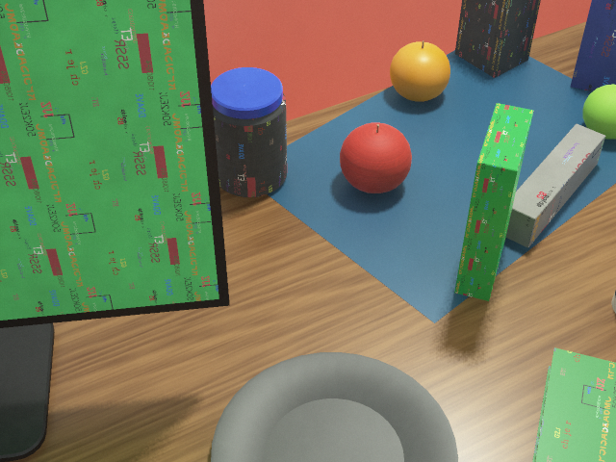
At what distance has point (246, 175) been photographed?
1.037 meters

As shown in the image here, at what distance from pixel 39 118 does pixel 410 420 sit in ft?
1.394

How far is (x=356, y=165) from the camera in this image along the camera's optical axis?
3.374ft

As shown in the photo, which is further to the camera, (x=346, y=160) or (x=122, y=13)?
(x=346, y=160)

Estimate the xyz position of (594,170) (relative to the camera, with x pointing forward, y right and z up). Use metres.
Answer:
(1.105, 0.347, 0.073)

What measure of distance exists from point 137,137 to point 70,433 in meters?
0.314

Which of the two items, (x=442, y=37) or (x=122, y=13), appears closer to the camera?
(x=122, y=13)

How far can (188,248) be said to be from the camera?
77.4cm

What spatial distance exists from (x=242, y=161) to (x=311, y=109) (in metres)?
1.709

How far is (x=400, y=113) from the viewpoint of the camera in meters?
1.185

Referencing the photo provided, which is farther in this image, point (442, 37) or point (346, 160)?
point (442, 37)

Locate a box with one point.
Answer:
(553,183)

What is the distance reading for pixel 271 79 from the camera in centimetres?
101.5

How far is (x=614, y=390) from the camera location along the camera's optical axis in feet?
2.761

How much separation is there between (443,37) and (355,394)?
2.296 m

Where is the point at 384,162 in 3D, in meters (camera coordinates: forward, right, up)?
(1.021, 0.085, 0.077)

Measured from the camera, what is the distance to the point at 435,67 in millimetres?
1153

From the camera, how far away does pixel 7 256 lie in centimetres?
75.2
